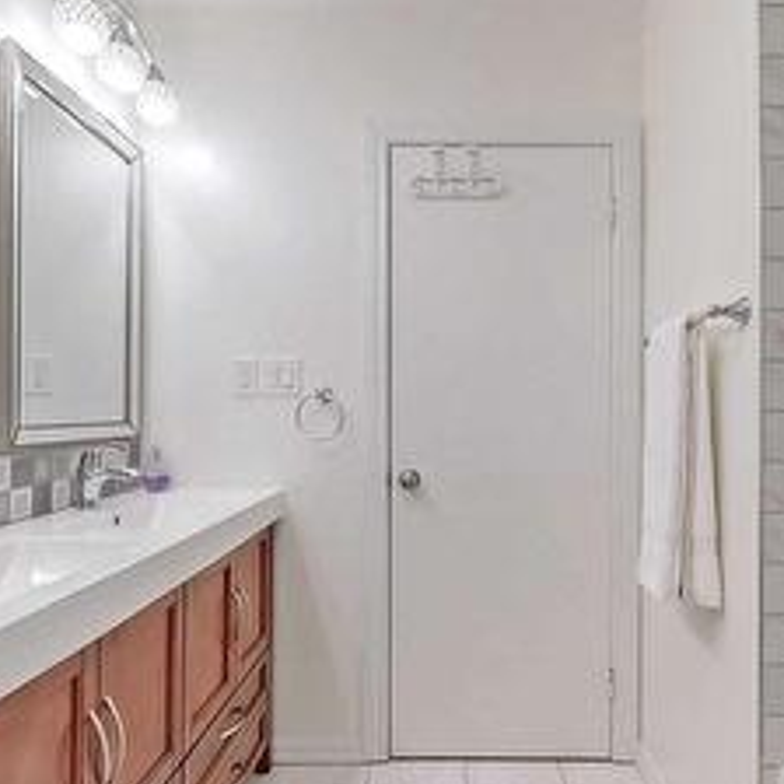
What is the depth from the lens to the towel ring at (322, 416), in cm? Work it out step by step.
Edges: (291, 413), (346, 413)
True span across the line of sight ≈ 17.2 cm
Apparent span = 346 − 291 = 55 px
Focal length ≈ 860 px
Depth = focal length × true span / apparent span = 860 × 17.2 / 55 = 268.9 cm
